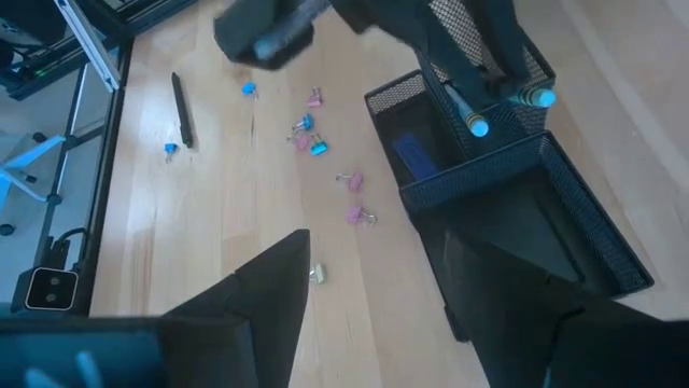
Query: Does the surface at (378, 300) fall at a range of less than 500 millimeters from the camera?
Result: Yes.
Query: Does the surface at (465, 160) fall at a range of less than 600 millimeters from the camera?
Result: Yes.
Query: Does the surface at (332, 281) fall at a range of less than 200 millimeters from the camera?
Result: No.
